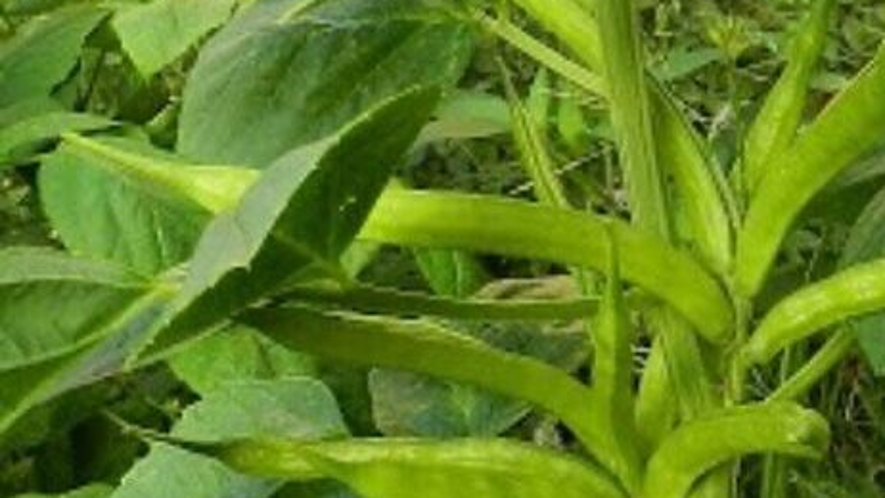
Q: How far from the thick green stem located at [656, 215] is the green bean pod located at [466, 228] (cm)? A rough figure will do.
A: 4
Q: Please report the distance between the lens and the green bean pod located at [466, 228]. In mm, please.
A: 495
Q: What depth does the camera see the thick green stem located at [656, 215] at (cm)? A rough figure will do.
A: 52
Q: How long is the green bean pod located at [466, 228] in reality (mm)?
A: 99
